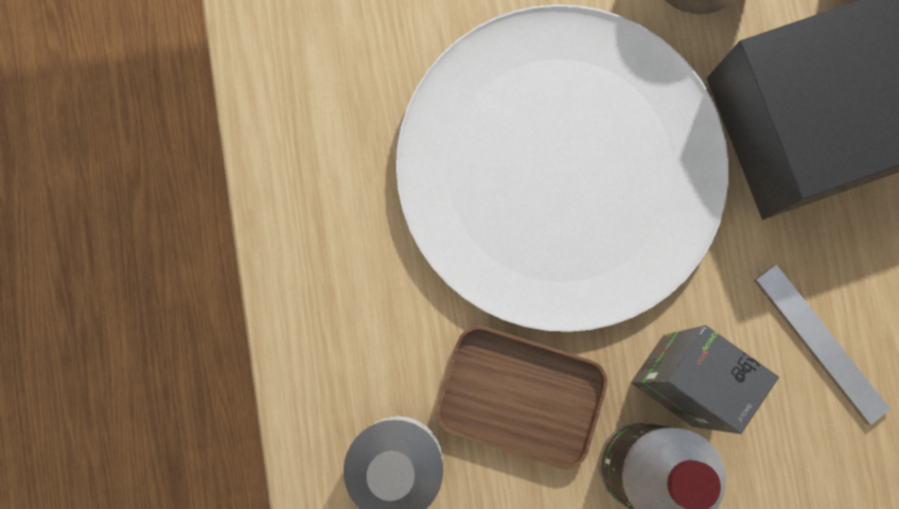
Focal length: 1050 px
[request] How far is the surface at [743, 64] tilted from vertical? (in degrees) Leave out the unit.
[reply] 2
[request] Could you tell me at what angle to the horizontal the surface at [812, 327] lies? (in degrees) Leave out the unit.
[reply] 0
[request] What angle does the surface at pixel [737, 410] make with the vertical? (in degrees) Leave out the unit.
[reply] 90
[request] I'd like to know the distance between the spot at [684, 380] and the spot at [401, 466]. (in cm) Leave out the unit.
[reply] 19
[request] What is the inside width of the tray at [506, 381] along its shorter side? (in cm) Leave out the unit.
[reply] 8
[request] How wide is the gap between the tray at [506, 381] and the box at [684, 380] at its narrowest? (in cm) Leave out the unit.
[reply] 2
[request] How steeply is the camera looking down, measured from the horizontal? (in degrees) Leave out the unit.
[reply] 83
